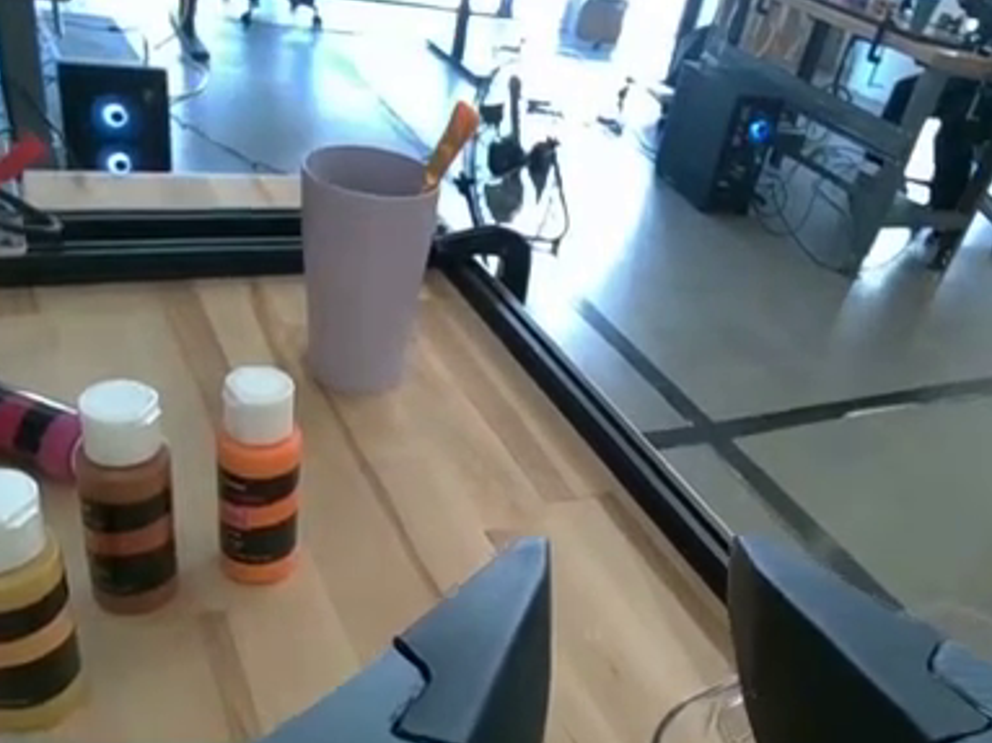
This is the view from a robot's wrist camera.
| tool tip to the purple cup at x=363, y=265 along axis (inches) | 14.7 |
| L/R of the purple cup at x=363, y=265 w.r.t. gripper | left |
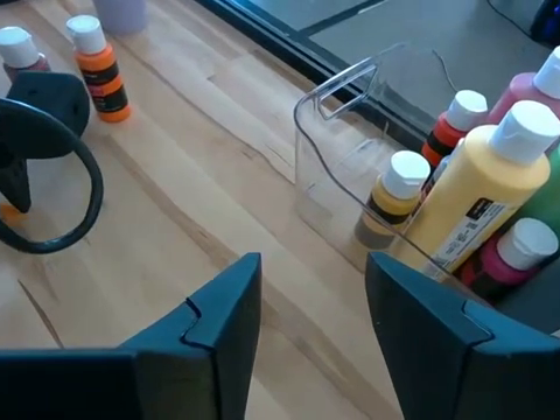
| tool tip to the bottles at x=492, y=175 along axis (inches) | 4.1 |
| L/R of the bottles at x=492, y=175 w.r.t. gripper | right |
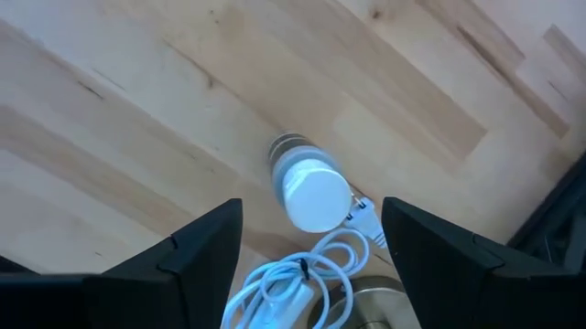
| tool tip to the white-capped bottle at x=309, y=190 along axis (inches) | 0.5 |
